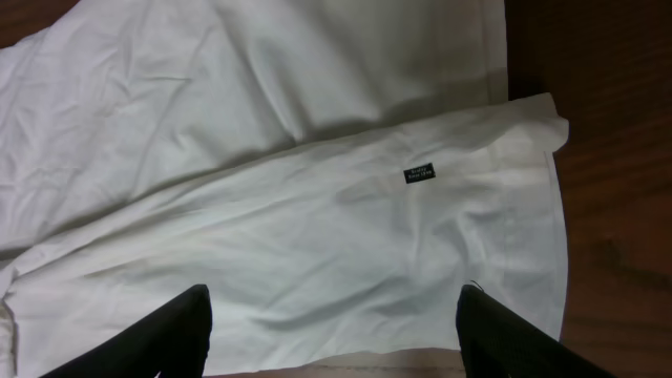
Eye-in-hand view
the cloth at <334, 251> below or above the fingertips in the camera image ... above
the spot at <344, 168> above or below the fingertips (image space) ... above
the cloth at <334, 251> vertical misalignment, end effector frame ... down by 6 cm
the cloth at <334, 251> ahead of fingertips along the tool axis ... 12 cm
